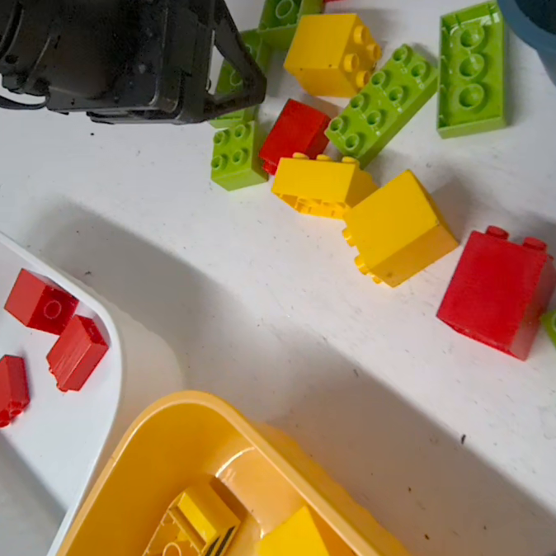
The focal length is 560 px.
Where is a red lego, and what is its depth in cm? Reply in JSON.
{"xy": [506, 277], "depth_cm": 22.2}
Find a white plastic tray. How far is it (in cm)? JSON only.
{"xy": [1, 487], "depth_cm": 39.1}
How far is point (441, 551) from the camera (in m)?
0.24
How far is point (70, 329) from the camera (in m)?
0.39
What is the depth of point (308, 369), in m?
0.30
